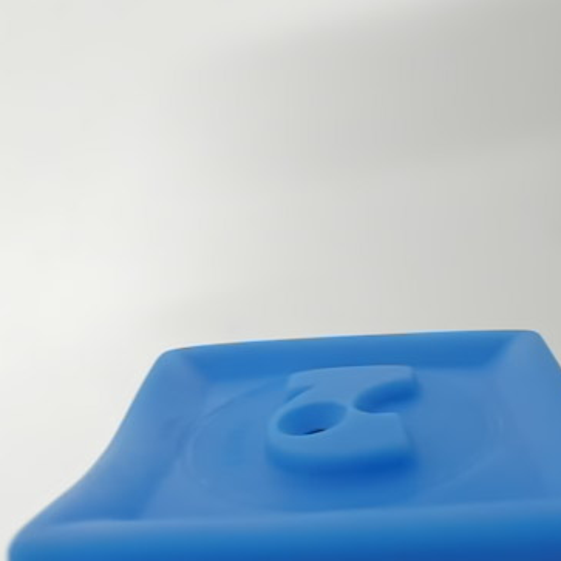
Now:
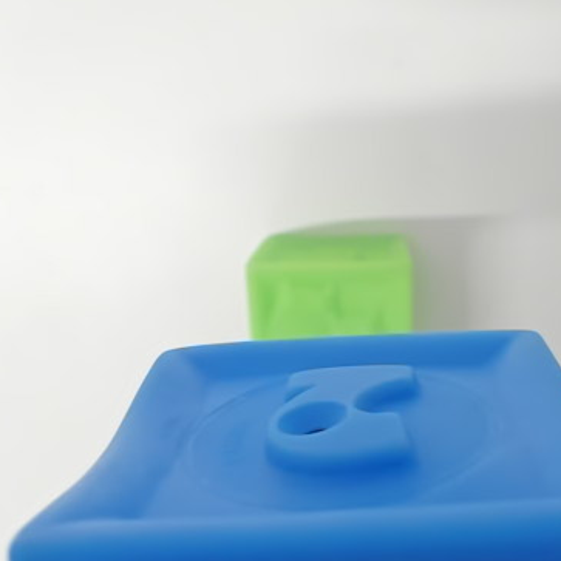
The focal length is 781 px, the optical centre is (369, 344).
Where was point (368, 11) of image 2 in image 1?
[188, 285]
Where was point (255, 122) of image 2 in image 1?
[98, 406]
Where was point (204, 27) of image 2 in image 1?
[26, 326]
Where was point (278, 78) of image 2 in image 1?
[112, 361]
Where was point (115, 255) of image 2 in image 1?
out of view
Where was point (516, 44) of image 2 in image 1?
[347, 291]
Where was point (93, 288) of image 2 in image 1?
out of view
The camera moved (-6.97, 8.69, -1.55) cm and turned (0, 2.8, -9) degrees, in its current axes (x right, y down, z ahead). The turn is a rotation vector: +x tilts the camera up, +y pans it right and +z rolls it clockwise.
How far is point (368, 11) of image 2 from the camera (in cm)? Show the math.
Same point in image 1: (188, 285)
Lens distortion: small
Without the rotation = (188, 285) rotated by (0, -2.8, 9) degrees = (159, 253)
Parallax in y = 253 − 11 = 242 px
Pixels from centre = 253 − 344 = -91 px
Depth = (focal length × move down − pixels from centre × move ahead) / parallax = (781 × 8.69 − (-91) × (-1.55)) / 242 = (6786.89 − 141.05) / 242 = 6645.84 / 242 = 27.5 cm
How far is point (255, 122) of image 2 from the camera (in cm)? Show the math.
Same point in image 1: (98, 406)
Lens distortion: small
Without the rotation = (98, 406) rotated by (0, -2.8, 9) degrees = (48, 360)
Parallax in y = 360 − 122 = 238 px
Pixels from centre = 360 − 344 = 16 px
Depth = (focal length × move down − pixels from centre × move ahead) / parallax = (781 × 8.69 − 16 × (-1.55)) / 238 = (6786.89 − (-24.8)) / 238 = 6811.69 / 238 = 28.6 cm
